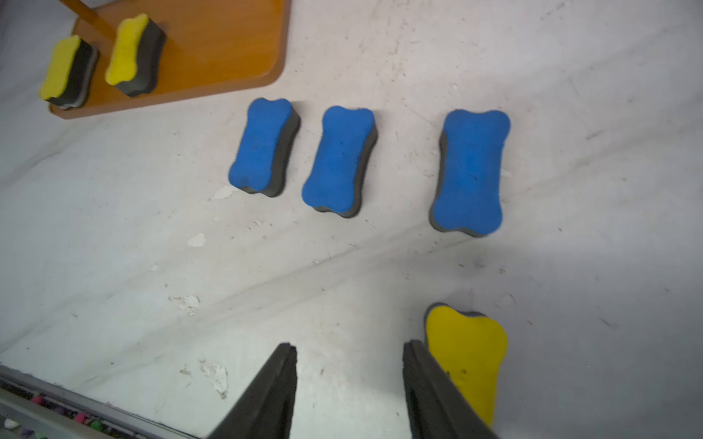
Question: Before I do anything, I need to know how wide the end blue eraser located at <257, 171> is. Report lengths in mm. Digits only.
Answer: 37

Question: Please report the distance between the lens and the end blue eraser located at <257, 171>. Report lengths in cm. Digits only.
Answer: 17.9

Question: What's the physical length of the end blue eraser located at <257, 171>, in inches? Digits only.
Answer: 2.7

